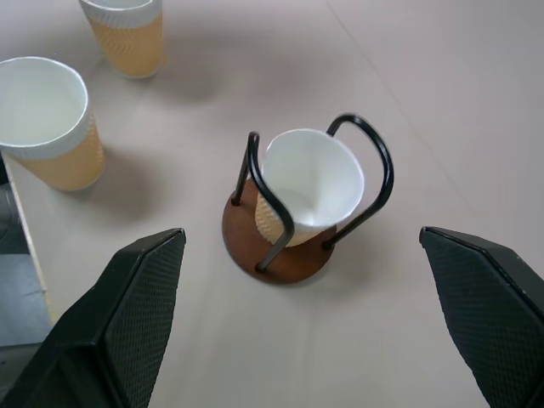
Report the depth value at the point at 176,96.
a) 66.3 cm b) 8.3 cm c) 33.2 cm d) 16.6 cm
c
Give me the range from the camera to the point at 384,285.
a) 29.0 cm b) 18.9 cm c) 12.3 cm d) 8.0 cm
a
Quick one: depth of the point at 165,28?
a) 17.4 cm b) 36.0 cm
b
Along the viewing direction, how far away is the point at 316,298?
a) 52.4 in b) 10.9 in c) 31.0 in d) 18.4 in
b
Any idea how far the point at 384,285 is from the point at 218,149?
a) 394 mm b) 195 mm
b
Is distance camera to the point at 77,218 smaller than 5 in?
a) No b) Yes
a
